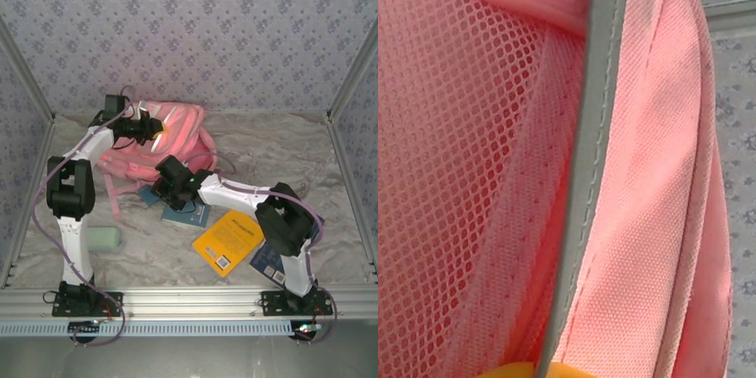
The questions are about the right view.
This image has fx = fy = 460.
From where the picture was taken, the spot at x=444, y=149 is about 0.11 meters away.
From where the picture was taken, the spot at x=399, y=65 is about 0.11 meters away.
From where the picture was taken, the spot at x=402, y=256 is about 0.10 meters away.
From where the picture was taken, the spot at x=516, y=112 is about 0.12 meters away.
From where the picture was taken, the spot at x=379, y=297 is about 0.10 meters away.
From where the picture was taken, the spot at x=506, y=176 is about 0.11 meters away.
